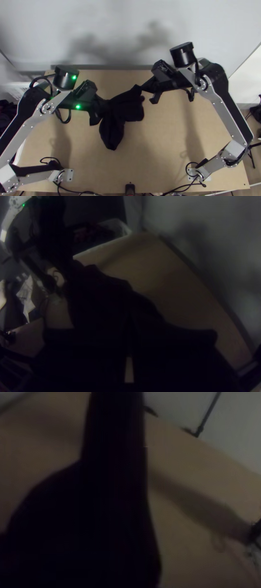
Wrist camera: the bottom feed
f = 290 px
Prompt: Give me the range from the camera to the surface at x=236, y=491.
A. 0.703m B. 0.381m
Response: A.

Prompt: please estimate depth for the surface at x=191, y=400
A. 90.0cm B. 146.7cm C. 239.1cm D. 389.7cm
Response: B.

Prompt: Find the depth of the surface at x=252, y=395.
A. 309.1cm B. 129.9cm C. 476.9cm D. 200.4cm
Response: B.

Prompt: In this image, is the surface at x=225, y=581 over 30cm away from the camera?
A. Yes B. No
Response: A.

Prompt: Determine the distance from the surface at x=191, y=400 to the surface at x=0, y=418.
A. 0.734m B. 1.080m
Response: B.

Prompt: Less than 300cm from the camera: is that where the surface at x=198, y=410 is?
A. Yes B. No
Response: A.

